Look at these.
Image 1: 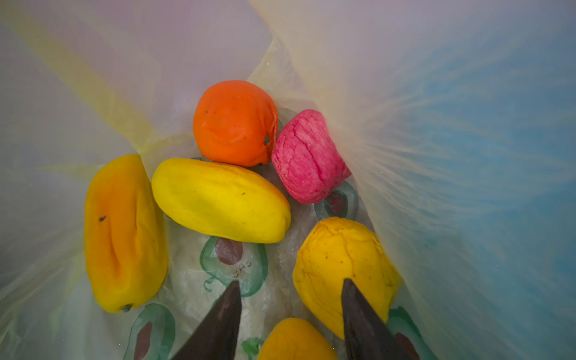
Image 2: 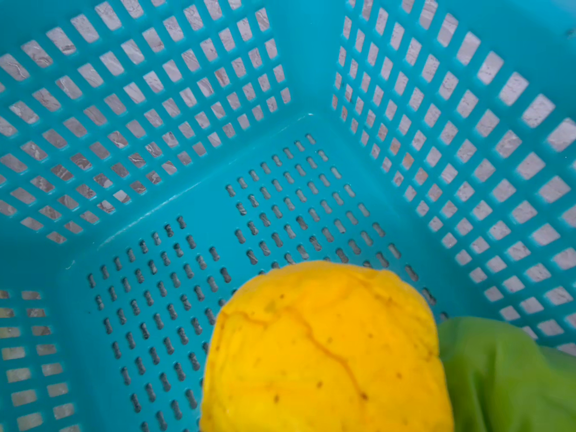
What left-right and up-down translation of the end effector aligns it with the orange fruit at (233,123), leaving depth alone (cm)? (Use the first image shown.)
left: 4.2; up: 4.9
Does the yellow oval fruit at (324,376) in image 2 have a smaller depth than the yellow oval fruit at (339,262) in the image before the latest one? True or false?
True.
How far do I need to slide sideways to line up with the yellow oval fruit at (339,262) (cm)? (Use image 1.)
right: 3.1
